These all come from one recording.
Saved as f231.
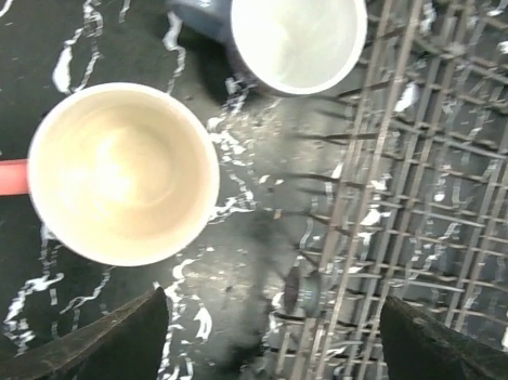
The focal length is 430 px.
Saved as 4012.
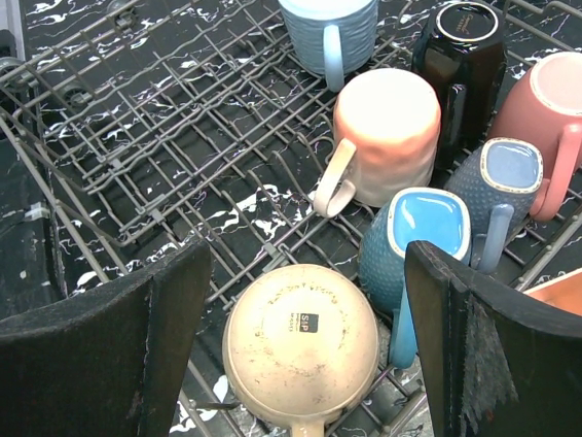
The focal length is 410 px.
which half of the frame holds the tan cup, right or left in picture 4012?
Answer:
right
